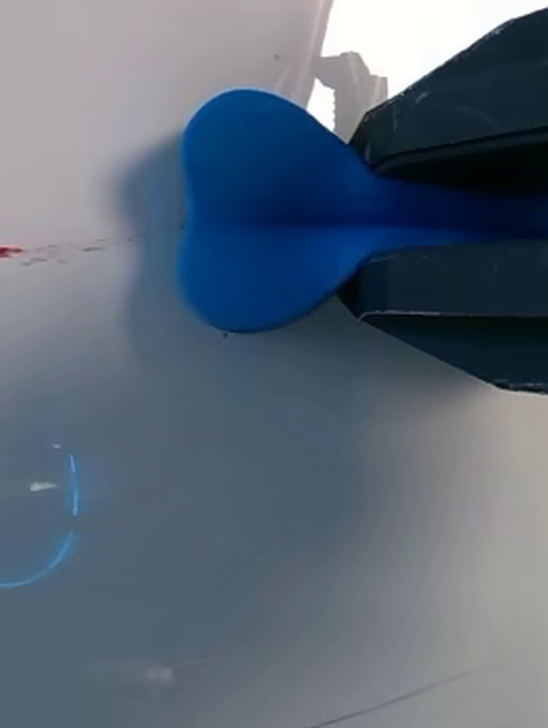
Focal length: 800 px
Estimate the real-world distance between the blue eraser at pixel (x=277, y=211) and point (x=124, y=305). roughly 1.2 inches
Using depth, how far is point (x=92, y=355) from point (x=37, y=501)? roughly 0.9 inches
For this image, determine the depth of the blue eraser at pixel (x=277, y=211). roughly 4.3 inches
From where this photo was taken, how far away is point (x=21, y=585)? roughly 4.2 inches
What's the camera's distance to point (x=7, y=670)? roughly 4.1 inches
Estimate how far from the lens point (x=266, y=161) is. roughly 4.2 inches
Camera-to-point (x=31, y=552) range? roughly 4.3 inches
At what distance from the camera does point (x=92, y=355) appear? roughly 4.7 inches
